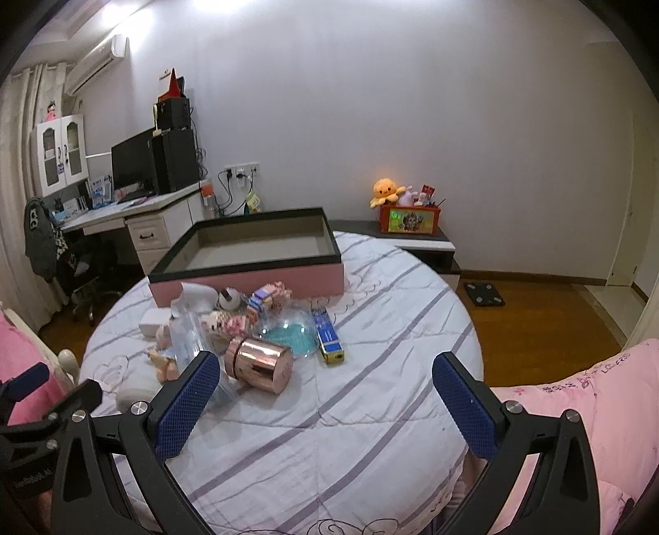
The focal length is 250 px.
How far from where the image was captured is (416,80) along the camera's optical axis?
3.422ft

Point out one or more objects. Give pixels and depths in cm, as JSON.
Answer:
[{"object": "blue box", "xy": [327, 336], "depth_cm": 26.2}, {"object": "yellow plush", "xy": [384, 189], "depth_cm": 128.2}, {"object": "striped white cloth", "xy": [370, 412], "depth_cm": 19.5}, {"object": "orange box", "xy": [409, 218], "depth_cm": 130.3}, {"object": "copper tin", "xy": [259, 364], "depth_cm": 20.4}]

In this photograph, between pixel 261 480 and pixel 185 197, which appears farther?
pixel 185 197

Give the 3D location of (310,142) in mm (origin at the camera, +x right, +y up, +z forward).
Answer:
(-83, 819, 1326)

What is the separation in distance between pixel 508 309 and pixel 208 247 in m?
1.722

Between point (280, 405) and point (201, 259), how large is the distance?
0.362 m

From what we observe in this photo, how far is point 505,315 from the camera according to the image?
1.311 meters

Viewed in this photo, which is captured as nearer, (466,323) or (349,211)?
(466,323)

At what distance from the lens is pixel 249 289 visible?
0.329 meters

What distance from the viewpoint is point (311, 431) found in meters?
0.183

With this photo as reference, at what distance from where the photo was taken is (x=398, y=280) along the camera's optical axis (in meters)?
0.371

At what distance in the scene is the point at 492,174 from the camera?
4.149 ft

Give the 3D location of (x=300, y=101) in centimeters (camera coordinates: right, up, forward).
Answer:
(-14.2, 104.7, 119.2)

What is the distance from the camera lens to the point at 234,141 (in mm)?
1344

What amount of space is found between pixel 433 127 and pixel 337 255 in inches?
54.28

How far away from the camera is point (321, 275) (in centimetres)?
33.2

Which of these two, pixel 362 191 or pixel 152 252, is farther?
pixel 362 191

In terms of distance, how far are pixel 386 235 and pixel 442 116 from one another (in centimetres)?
82.7
